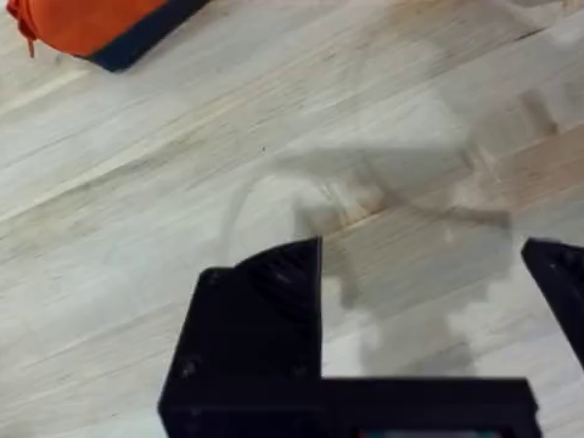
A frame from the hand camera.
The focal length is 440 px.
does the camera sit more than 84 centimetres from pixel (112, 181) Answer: No.
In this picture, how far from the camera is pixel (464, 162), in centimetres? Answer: Approx. 39 centimetres.
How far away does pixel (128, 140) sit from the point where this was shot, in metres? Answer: Approx. 0.43 metres.
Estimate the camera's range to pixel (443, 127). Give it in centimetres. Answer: Approx. 39 centimetres.
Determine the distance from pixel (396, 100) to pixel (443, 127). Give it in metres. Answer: Approx. 0.05 metres.
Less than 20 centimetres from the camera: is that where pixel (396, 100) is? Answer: No.
